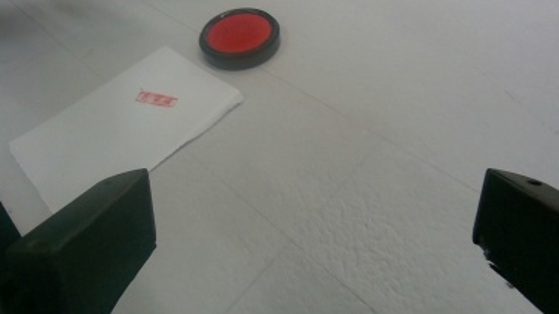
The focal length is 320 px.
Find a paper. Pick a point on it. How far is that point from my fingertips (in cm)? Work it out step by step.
Where the fingertips would meet: at (308, 179), depth ≈ 11.2 cm
Paper: at (125, 134), depth ≈ 23.8 cm
Forward = object depth − fingertip depth = 23.8 − 11.2 = 12.6 cm
Right of the fingertips ≈ -12.5 cm
Down from the fingertips ≈ -2.5 cm
Total distance = √(forward² + right² + down²) = √(12.6² + (-12.5)² + (-2.5)²) = 17.9 cm
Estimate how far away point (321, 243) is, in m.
0.180
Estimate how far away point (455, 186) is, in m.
0.190
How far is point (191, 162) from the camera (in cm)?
21.8
